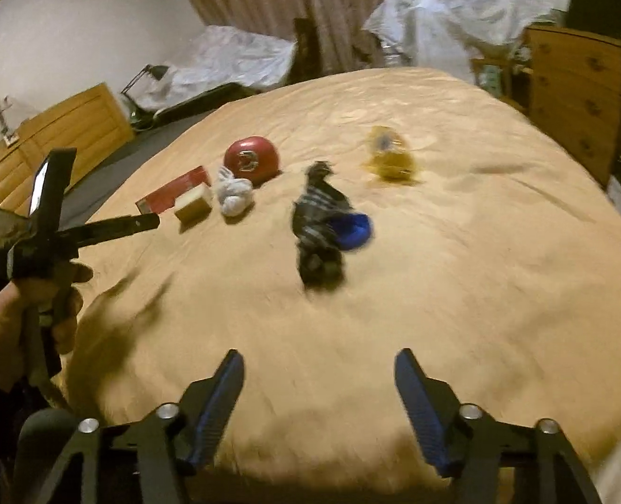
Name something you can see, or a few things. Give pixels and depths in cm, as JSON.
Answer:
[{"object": "plaid cloth", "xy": [318, 226], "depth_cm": 24.7}]

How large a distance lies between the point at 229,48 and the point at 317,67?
0.751m

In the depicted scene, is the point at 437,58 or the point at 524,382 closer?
the point at 524,382

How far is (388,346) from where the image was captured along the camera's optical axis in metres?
0.174

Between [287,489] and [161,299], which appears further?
[161,299]

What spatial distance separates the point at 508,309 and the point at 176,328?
0.272m

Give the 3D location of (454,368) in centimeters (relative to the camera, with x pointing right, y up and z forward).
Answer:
(8.6, -6.9, 14.8)

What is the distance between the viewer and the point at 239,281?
0.860ft

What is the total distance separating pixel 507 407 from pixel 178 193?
490mm

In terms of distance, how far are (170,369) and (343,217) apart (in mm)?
199

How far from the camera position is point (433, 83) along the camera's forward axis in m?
0.741

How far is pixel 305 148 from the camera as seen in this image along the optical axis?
1.576ft

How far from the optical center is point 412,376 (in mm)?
91

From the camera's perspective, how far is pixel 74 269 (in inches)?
8.01

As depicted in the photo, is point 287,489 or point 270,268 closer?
point 287,489

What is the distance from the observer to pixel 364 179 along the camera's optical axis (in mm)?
343

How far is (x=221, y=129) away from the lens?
0.846m

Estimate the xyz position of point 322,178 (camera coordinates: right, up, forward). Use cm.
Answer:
(1.1, 7.1, 27.3)
